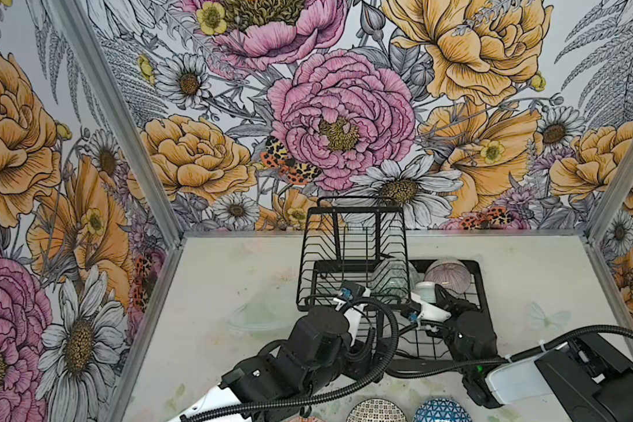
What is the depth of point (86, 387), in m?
0.89
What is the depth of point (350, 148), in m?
1.07
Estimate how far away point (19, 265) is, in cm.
71.8
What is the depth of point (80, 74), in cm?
87.5
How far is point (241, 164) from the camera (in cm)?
110.7
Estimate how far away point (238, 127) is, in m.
1.03
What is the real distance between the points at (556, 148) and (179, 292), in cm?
100.7
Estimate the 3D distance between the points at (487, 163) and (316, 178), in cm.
43.5
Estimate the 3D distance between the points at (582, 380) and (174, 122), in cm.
98.0
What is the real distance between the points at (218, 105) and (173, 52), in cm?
13.1
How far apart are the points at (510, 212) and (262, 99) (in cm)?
72.0
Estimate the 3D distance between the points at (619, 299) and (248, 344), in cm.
95.1
